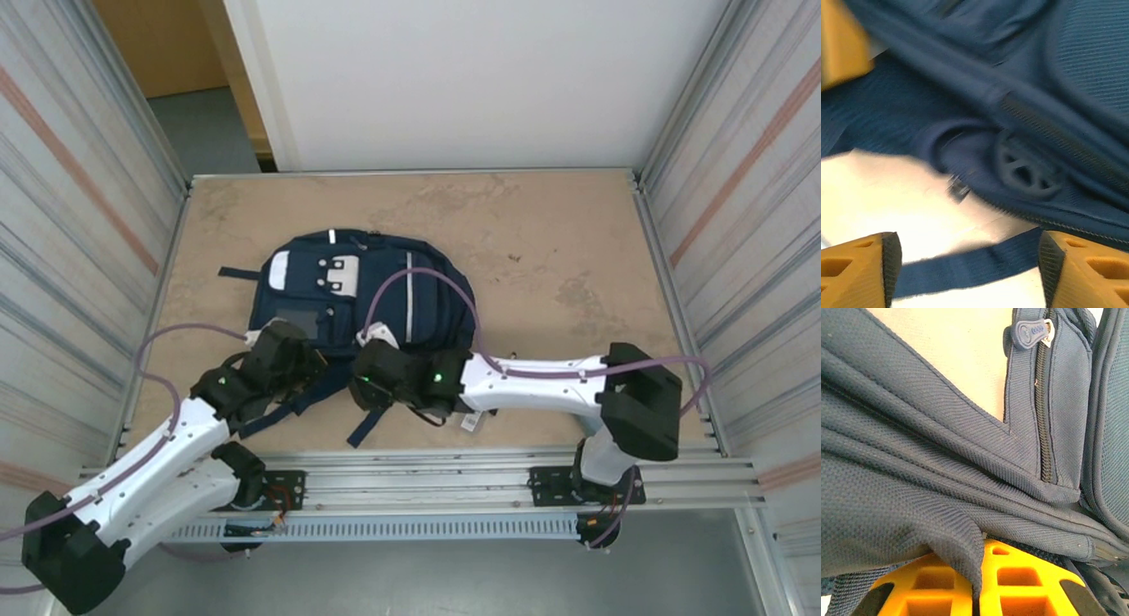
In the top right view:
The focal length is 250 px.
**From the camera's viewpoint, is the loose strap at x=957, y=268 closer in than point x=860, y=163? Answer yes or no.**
Yes

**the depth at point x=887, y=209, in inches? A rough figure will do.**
Approx. 8 in

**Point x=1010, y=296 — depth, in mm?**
Approx. 181 mm

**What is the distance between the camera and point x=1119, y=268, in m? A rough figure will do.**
Approx. 0.07 m

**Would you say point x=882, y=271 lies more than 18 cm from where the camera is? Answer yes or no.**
No

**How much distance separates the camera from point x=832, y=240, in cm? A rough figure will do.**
Approx. 22 cm

